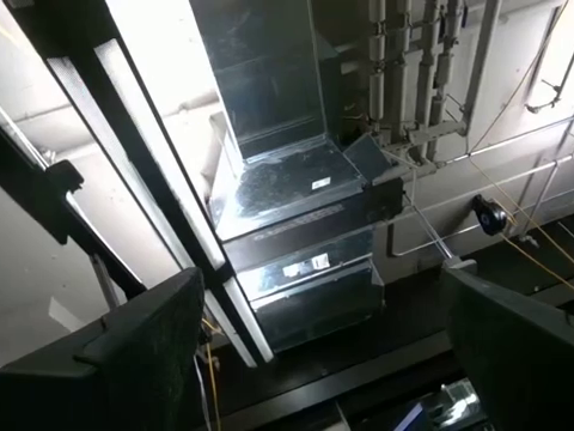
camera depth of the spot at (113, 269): 97.1 cm
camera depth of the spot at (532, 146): 330.8 cm
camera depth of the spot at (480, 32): 229.3 cm
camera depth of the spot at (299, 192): 233.7 cm
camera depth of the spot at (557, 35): 255.4 cm
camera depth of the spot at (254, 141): 182.5 cm
